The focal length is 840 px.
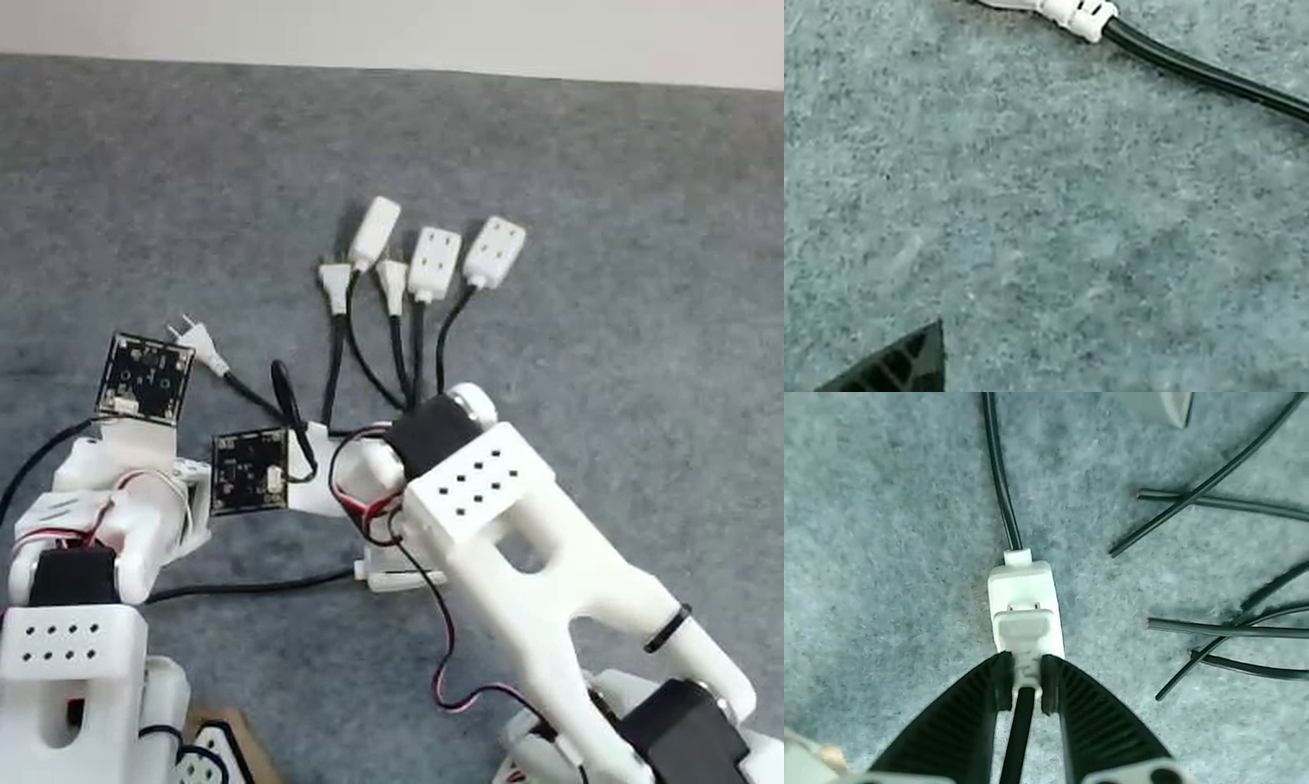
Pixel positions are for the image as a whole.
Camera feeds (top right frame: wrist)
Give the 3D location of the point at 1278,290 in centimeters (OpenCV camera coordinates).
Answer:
(4.5, 1.8, 16.8)

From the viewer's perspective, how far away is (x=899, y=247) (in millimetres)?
180

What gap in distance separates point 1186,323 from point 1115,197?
30 mm

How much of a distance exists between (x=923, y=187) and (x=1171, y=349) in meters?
0.063

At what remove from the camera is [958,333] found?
0.173m

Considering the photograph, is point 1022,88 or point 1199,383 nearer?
point 1199,383

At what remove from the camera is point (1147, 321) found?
16.9 cm

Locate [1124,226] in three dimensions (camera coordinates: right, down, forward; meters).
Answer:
(0.016, 0.006, 0.175)

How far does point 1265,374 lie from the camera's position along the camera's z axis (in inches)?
6.45

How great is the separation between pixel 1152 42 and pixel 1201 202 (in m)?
0.036

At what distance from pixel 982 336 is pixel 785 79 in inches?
3.07

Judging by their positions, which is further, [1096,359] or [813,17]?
[813,17]

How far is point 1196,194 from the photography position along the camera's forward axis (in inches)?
6.89

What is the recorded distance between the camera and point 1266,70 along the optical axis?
0.594ft

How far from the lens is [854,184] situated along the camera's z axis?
0.185 metres

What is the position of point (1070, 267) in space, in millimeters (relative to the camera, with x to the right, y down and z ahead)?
(5, 15, 174)

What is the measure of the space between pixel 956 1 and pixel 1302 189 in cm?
8.7

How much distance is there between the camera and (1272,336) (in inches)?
6.52

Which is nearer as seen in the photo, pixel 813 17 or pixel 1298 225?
pixel 1298 225

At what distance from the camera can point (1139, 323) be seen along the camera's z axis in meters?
0.169
